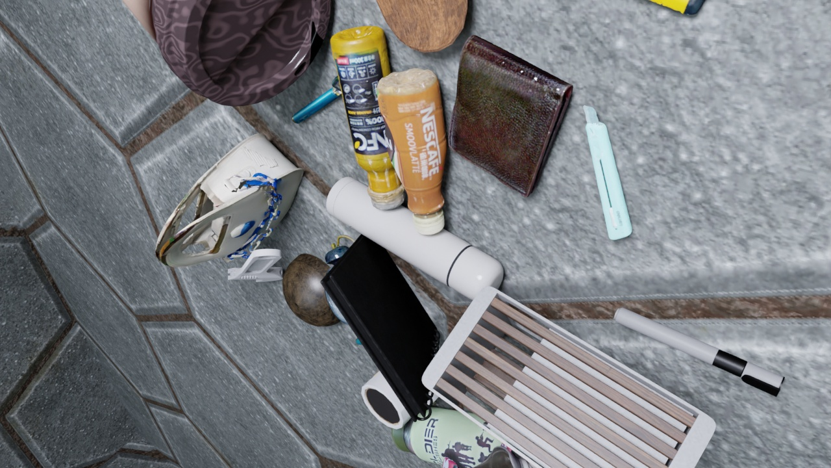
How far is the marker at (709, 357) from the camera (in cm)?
52.1
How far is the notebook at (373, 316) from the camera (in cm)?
65.8
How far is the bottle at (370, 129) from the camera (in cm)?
61.4
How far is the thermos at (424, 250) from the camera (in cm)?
67.0
